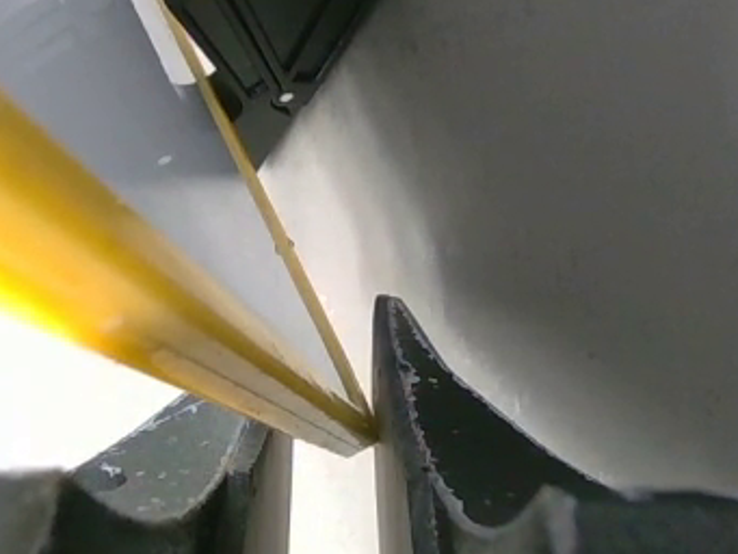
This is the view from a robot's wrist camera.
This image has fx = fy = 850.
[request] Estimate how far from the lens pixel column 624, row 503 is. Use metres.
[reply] about 0.035 m
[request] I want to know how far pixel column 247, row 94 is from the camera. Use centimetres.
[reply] about 16.2 cm
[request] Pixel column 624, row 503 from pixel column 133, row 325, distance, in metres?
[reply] about 0.040 m
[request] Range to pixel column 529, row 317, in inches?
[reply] about 5.4 in
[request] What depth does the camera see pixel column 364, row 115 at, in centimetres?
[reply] about 15.9 cm
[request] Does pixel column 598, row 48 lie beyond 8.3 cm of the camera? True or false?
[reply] true
